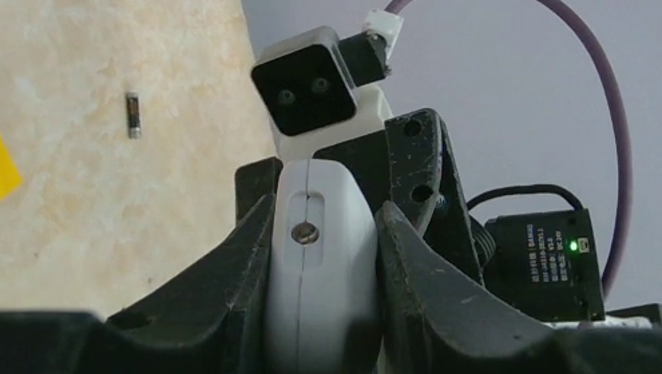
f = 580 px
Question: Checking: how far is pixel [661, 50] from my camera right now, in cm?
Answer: 68.1 cm.

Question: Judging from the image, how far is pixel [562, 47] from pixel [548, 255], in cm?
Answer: 51.2 cm.

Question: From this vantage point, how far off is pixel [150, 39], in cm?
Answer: 57.3 cm.

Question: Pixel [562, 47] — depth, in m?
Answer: 0.712 m.

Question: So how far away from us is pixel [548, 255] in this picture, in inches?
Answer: 11.1 in.

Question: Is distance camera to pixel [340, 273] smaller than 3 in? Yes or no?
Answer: No.

